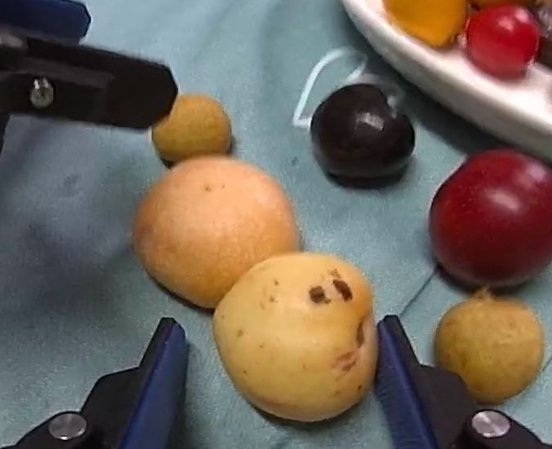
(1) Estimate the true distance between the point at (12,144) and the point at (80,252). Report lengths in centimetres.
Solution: It's about 6.6 cm.
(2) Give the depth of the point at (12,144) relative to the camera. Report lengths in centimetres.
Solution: 17.8 cm or so.
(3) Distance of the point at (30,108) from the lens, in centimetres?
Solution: Approximately 8.9 cm.
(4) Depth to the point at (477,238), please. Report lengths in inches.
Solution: Somewhere near 4.9 in.
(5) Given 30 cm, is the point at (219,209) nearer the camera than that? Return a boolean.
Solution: True
